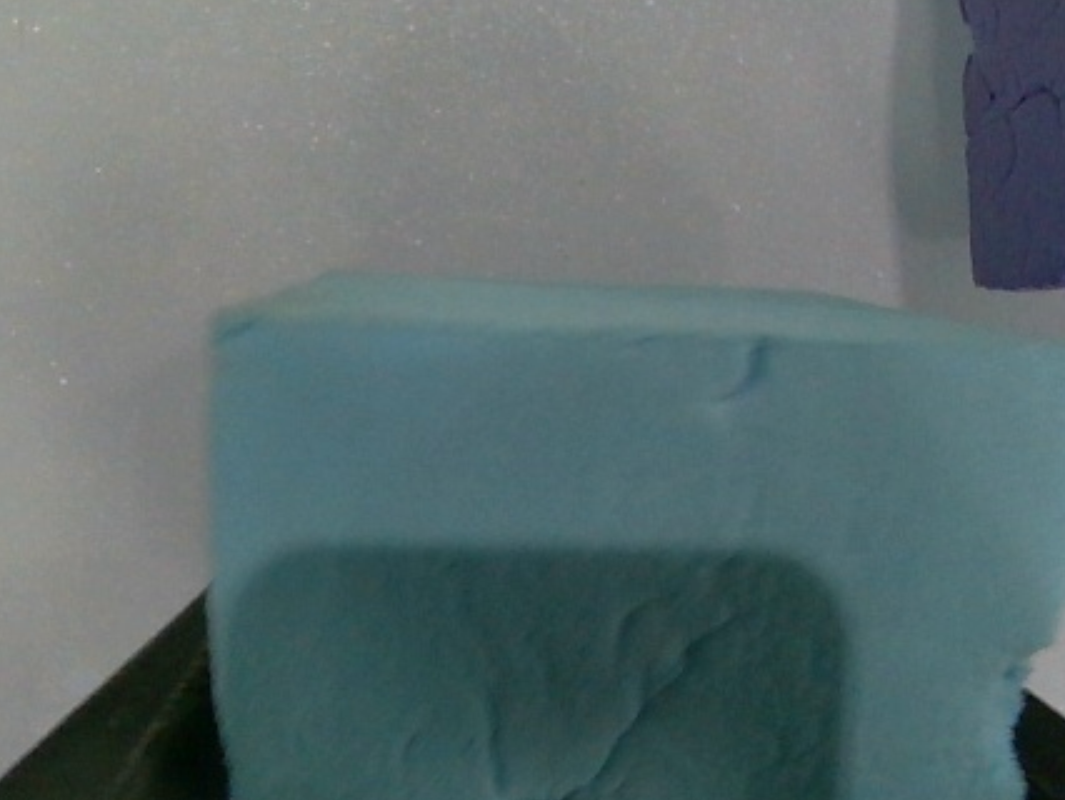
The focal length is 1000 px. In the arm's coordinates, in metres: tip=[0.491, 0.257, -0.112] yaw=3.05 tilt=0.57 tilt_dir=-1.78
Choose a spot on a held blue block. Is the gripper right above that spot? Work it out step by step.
Held blue block: at (658, 653)
Where the gripper would land: (549, 612)
Offset right in the picture ≈ 0.002 m
Offset up in the picture ≈ 0.003 m
Picture right, in the arm's axes = (cos(yaw), sin(yaw)) = (cos(3.05), sin(3.05)) = (-0.996, 0.091)
Picture up, in the arm's axes = (-sin(yaw), cos(yaw)) = (-0.091, -0.996)
Move = offset right · picture right + offset up · picture up = 0.002 · (-0.996, 0.091) + 0.003 · (-0.091, -0.996) = (-0.002, -0.003) m
New position = tip + move = (0.491, 0.257) + (-0.002, -0.003) = (0.489, 0.254) m
Length of the move = √((-0.002)² + (-0.003)²) = 0.004 m
Lined up (within 0.02 m)? 0.004 < 0.02, so yes
